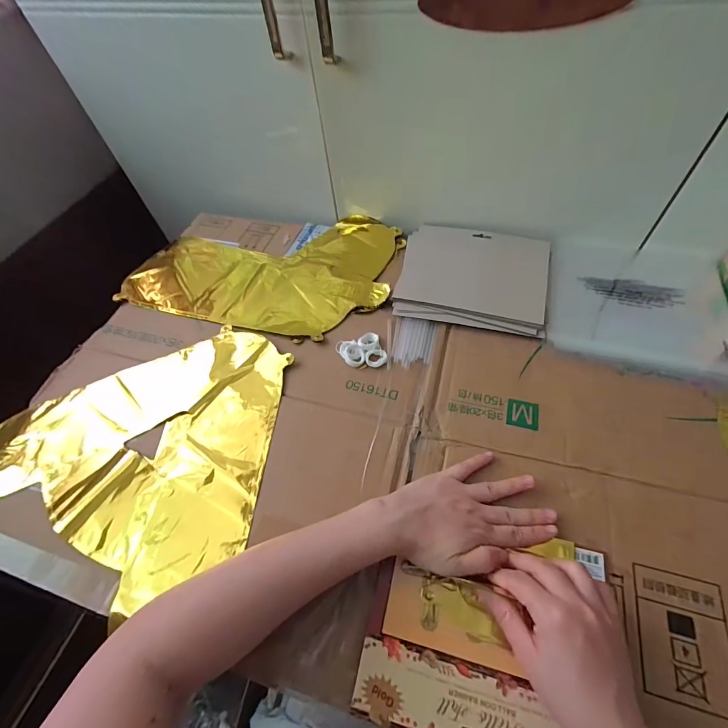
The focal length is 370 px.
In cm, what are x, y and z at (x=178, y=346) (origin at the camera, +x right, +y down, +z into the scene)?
(-25.5, -2.5, 51.1)

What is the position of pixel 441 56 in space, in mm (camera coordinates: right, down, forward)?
(130, -519, 627)

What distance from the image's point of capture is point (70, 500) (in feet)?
1.298

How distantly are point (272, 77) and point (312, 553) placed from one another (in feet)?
3.418

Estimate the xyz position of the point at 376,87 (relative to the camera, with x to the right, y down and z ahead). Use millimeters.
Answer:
(23, -485, 652)

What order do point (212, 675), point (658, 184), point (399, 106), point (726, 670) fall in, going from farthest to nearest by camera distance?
point (399, 106) > point (658, 184) > point (726, 670) > point (212, 675)

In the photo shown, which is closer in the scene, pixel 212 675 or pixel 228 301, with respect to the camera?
pixel 212 675

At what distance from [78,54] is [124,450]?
731 mm

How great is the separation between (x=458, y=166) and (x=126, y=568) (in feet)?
2.528

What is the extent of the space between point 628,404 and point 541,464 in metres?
0.126

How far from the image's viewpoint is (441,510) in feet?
1.080

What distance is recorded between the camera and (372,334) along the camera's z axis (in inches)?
18.88

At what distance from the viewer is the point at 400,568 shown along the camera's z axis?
33.7cm

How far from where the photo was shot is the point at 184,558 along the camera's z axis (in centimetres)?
35.8

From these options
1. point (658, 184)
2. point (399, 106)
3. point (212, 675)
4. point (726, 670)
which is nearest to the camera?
point (212, 675)

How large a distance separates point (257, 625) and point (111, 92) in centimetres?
94.8

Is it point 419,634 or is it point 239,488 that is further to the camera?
point 239,488

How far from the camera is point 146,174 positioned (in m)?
0.817

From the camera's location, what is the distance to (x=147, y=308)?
21.70 inches

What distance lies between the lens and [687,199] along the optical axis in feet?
1.697

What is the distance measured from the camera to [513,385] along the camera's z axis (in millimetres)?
433

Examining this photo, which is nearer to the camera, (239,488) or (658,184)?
(239,488)

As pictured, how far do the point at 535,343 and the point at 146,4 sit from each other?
0.995 m
